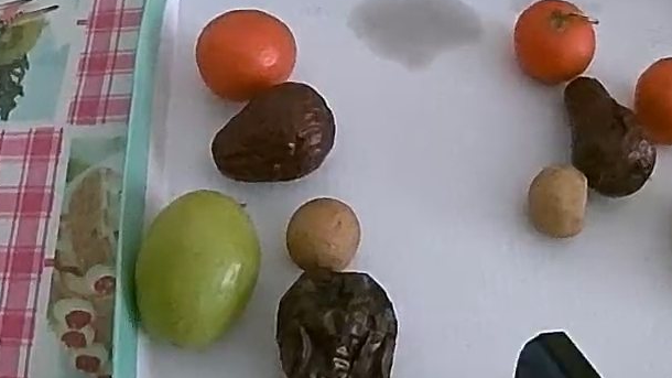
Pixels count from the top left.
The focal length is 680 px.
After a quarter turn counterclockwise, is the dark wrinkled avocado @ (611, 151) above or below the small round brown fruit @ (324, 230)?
above
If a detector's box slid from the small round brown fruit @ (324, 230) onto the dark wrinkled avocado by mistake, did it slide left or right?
right
